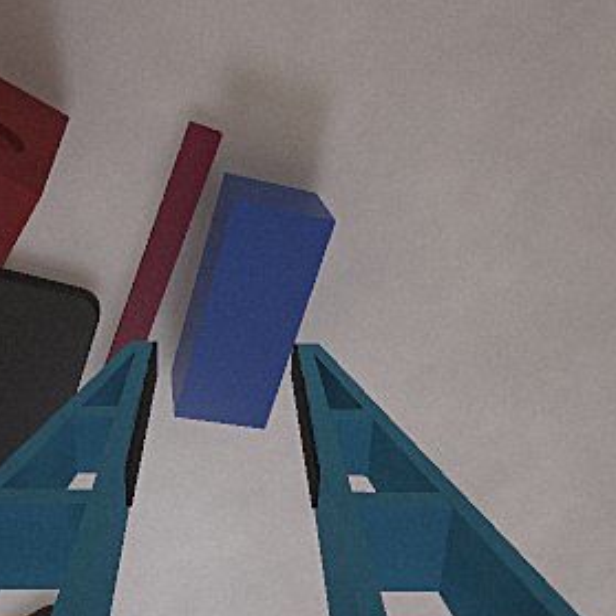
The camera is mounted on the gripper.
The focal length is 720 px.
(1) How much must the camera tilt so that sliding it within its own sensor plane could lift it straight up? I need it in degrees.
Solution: 59
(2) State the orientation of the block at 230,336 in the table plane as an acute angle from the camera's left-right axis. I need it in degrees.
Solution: 72
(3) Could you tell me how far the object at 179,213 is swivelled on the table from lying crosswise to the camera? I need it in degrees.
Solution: 67
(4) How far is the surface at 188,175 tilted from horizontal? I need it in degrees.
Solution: 1
